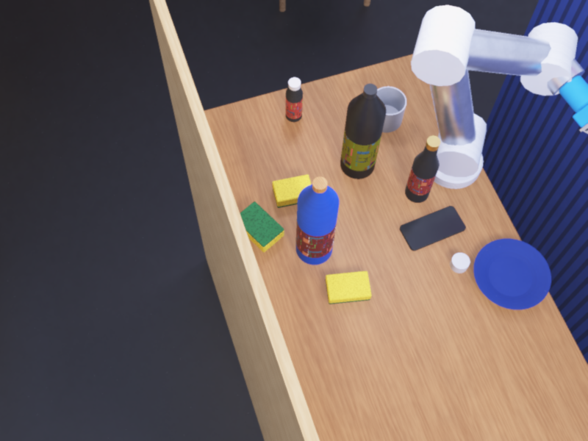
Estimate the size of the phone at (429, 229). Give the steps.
Physical size ~ 14.8 cm
Edges: (405, 239), (459, 217)
Size in pixels = sqrt((459 - 405)**2 + (239 - 217)**2) = 58 px
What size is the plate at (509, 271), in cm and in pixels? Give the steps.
Physical size ~ 17.6 cm
Edges: (484, 246), (539, 301)
Size in pixels = sqrt((539 - 484)**2 + (301 - 246)**2) = 78 px
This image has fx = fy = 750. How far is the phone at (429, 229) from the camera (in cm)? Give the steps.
Distance = focal length * physical size / size in pixels = 750 * 14.8 / 58 = 191.4 cm
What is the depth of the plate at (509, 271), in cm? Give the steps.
Distance = focal length * physical size / size in pixels = 750 * 17.6 / 78 = 169.2 cm
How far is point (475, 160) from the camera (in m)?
1.74
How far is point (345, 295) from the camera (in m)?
1.69
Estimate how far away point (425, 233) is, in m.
1.79
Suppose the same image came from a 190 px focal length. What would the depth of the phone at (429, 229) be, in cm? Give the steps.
Distance = focal length * physical size / size in pixels = 190 * 14.8 / 58 = 48.5 cm
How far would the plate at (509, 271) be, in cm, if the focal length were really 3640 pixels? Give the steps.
Distance = focal length * physical size / size in pixels = 3640 * 17.6 / 78 = 821.3 cm
